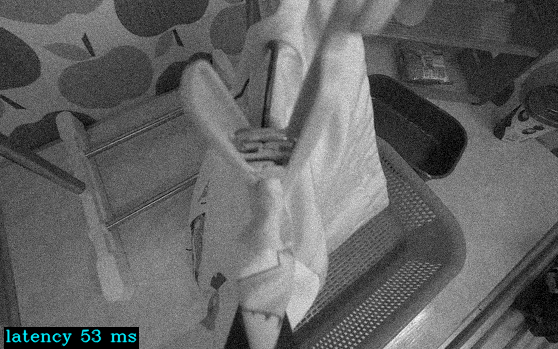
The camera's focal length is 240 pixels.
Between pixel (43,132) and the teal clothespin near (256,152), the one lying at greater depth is pixel (43,132).
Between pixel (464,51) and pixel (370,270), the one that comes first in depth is pixel (370,270).
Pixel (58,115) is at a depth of four hundred sixty-six millimetres.
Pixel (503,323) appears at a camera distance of four hundred seventy-four millimetres.
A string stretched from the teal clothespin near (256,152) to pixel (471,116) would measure seven hundred sixty-two millimetres.
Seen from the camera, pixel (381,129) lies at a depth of five hundred ninety-one millimetres.
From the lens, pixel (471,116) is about six hundred forty-one millimetres away.
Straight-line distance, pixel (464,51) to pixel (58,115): one thousand fifteen millimetres.
